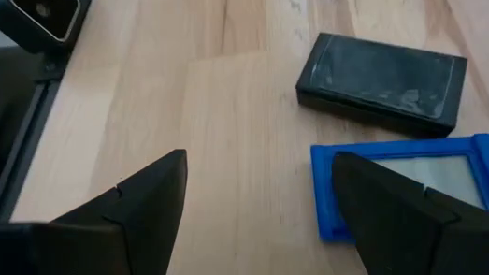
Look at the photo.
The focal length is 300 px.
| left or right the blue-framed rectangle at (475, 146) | right |
